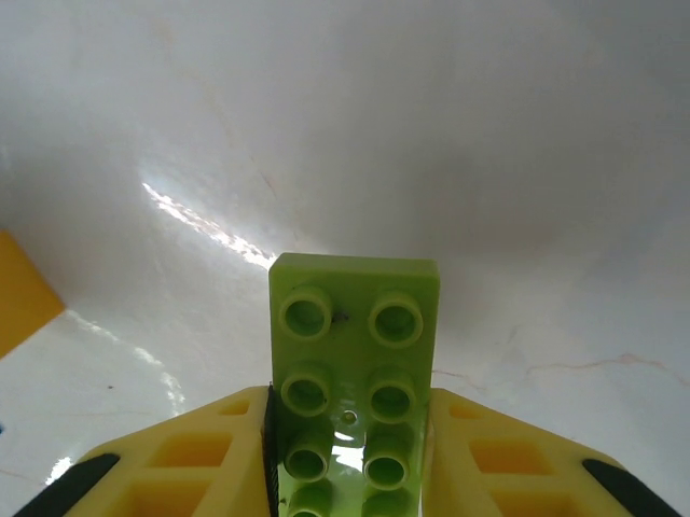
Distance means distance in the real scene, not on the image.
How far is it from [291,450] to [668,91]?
0.117 metres

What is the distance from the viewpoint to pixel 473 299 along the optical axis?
127 mm

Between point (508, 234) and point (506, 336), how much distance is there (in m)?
0.034

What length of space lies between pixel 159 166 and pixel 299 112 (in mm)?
44

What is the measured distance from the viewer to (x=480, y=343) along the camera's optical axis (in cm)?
13.3

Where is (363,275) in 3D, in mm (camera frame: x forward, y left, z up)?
(78, -4, -3)

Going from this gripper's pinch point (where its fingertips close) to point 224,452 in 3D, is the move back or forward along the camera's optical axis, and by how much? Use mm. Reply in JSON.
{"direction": "back", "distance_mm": 23}

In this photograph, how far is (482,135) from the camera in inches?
4.20

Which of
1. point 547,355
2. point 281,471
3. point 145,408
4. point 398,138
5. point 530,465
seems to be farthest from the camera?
point 145,408

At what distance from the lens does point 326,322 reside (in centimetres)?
7.7

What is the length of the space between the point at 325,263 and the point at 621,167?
0.082 m

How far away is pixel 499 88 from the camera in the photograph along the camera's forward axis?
10.2 centimetres

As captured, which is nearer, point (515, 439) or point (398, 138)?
point (515, 439)

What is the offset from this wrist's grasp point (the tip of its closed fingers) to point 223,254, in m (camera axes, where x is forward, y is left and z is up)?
(0.035, 0.038, 0.035)

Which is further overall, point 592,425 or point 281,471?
point 592,425

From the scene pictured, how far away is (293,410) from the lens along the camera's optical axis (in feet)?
0.271

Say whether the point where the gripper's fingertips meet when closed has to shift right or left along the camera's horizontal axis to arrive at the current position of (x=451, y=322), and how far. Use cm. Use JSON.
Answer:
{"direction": "right", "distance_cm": 3.2}

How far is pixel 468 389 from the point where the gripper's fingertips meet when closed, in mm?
64

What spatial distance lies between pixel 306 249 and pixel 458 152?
5.0 cm

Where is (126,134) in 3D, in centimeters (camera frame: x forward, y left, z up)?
(11.6, 6.0, 3.4)

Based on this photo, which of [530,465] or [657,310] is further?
[657,310]

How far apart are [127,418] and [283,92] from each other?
0.139 metres

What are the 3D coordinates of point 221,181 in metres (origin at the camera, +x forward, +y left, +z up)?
(0.119, 0.034, 0.022)

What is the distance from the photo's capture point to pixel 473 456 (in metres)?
0.069

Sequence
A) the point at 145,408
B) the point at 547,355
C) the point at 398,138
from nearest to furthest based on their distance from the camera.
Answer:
the point at 398,138 → the point at 547,355 → the point at 145,408

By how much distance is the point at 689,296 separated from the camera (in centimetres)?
11.9

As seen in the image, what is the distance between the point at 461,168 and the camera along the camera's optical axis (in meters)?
0.111
